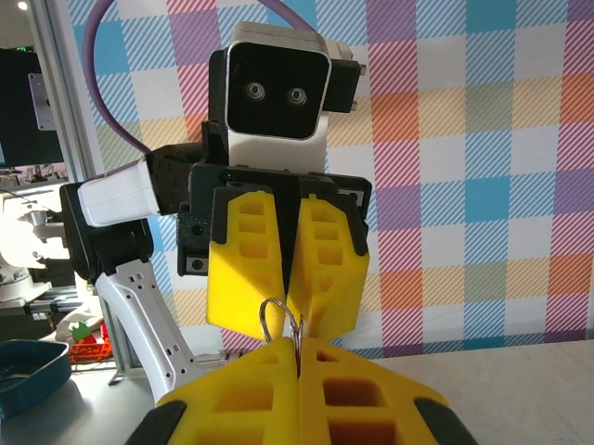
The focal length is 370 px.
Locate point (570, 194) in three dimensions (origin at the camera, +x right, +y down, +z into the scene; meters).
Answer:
(0.547, -0.058, 0.711)

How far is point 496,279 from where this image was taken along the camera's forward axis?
756 mm

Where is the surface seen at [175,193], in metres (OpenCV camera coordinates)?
(-0.099, -0.026, 0.308)

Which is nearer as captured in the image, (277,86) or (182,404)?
(182,404)

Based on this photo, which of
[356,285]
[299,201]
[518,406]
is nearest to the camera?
[356,285]

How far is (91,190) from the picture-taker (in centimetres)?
41.6

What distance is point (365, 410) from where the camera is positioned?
0.06 m

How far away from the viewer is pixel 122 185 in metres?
0.37

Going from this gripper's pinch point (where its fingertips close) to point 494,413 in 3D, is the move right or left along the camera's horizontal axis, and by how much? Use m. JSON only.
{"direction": "right", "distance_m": 0.315}

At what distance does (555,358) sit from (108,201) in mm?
801

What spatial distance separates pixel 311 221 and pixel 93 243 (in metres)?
0.38

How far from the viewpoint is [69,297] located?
116.3 cm

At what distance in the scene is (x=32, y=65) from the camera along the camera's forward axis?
759 millimetres

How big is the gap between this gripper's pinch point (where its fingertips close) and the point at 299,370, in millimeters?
19

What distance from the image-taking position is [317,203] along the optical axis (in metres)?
0.16

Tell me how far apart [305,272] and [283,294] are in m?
0.01

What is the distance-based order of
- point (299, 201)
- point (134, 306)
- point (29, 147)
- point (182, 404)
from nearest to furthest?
point (182, 404) → point (299, 201) → point (134, 306) → point (29, 147)

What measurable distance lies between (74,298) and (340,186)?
4.001 feet

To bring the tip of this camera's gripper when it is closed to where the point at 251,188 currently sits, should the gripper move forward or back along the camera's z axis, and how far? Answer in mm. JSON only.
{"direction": "forward", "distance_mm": 74}

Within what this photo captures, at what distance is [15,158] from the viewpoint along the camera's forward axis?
75.1 cm

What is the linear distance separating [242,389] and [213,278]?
2.46 inches

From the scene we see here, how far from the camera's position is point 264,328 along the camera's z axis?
115mm

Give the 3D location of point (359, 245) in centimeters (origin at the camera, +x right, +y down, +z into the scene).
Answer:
(2.7, 0.9, 14.6)

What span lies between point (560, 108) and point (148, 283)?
76.9 cm

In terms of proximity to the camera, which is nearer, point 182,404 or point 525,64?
point 182,404

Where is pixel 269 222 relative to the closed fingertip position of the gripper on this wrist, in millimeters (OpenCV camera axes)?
(-11, -36, 54)
